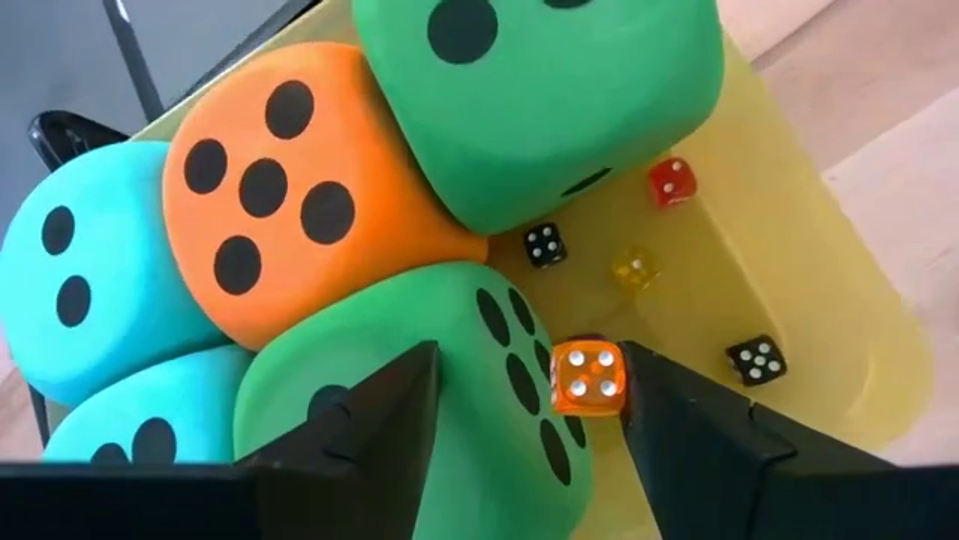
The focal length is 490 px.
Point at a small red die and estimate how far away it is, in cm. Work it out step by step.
Pixel: (670, 174)
Edge pixels: (653, 187), (692, 174)
Apparent size = √((692 − 653)² + (187 − 174)²) = 41 px
True size ≈ 1.4 cm
Distance from the camera = focal length × true size ÷ apparent size = 490 × 1.4 ÷ 41 = 16.7 cm
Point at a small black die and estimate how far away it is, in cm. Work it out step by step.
Pixel: (757, 359)
Edge pixels: (748, 341), (768, 381)
Apparent size = √((768 − 748)² + (381 − 341)²) = 45 px
True size ≈ 1.4 cm
Distance from the camera = focal length × true size ÷ apparent size = 490 × 1.4 ÷ 45 = 15.2 cm
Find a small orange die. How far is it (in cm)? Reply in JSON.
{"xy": [588, 365], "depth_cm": 9.8}
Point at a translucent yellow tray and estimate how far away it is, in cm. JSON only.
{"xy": [770, 272], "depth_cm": 16.7}
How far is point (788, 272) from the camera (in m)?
0.166
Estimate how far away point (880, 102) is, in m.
0.164
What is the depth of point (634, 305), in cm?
18.0
